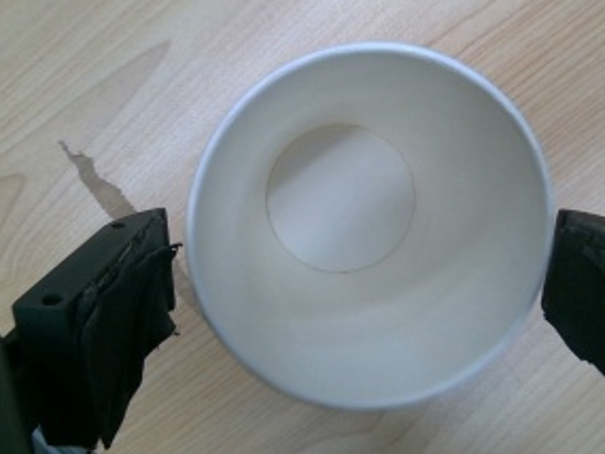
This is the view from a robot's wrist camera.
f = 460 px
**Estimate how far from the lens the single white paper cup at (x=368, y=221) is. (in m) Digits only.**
0.168

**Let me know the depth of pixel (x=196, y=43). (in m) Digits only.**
0.162

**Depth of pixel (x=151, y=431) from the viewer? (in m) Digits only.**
0.183

